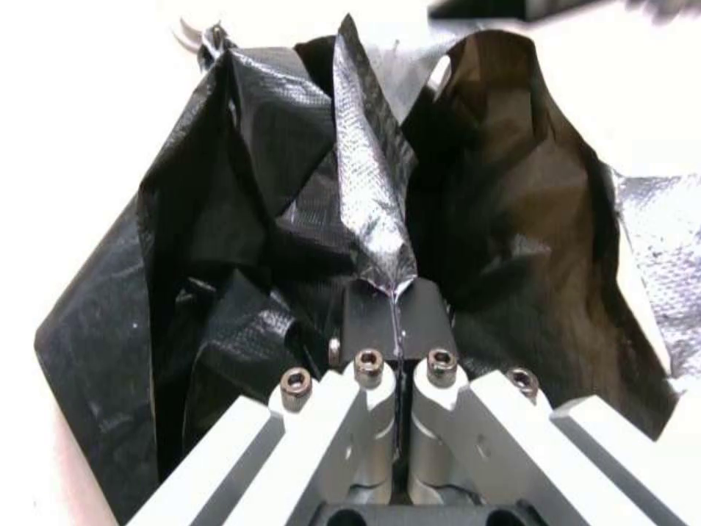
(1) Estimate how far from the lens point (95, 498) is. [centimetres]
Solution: 19.9cm
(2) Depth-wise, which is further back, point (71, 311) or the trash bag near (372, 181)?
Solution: point (71, 311)
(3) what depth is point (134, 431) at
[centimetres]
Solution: 17.8cm
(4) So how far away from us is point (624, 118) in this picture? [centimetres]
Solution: 43.8cm
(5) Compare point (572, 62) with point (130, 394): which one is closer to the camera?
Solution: point (130, 394)
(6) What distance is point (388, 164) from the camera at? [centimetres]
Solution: 10.7cm
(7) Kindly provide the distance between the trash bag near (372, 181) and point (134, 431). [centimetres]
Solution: 16.0cm
